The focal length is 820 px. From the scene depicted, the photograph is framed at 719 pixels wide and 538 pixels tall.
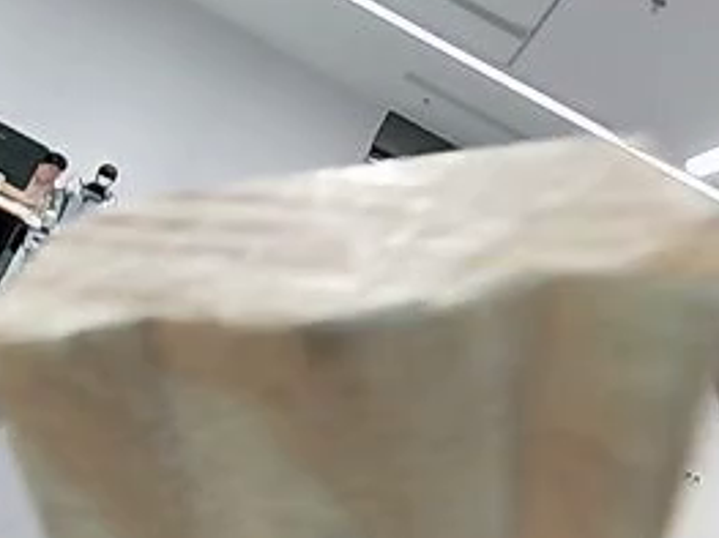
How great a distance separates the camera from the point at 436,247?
7.7 cm

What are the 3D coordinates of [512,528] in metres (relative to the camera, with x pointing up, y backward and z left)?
(-0.026, -0.081, -0.015)

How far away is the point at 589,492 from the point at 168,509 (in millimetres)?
41

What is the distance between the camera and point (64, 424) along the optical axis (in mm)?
76

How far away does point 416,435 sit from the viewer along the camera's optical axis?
0.073 metres

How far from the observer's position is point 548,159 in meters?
0.089

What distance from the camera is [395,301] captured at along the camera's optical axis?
0.070 m

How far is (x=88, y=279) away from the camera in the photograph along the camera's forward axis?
0.258ft

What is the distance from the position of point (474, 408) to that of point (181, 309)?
0.027 m

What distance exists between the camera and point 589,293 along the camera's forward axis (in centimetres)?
7.2

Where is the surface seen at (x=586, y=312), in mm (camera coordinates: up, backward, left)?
(-4, -73, -20)

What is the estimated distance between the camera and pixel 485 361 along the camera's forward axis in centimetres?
7.2

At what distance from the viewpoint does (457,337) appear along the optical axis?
0.071 m

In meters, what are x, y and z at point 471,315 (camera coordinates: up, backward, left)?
(-0.004, -0.070, -0.010)

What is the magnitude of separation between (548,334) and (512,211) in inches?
0.57

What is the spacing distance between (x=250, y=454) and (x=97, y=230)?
3.0 centimetres

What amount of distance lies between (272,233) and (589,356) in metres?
0.033

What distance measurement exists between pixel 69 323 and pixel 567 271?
4.4 centimetres
